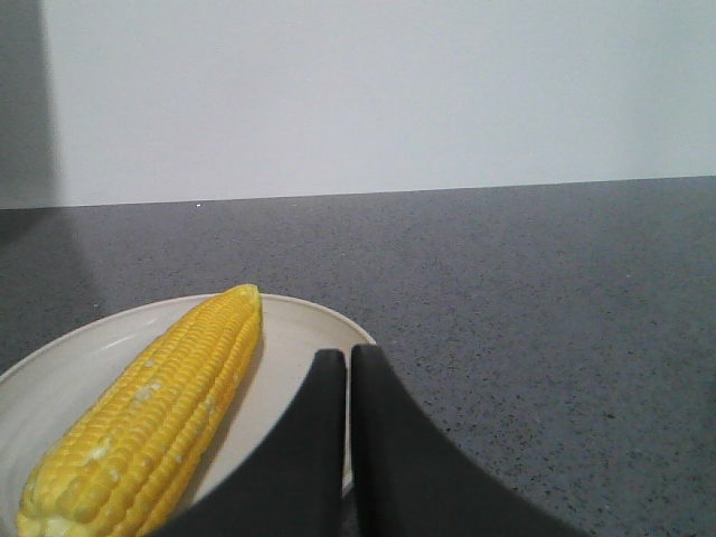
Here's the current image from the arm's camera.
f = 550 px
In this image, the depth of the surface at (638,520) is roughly 21.4 centimetres.
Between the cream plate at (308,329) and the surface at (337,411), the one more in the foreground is the surface at (337,411).
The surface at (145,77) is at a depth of 59.2 centimetres.
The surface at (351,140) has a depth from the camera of 62.3 centimetres.
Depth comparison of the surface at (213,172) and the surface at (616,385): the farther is the surface at (213,172).
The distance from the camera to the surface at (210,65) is 58.9 centimetres.
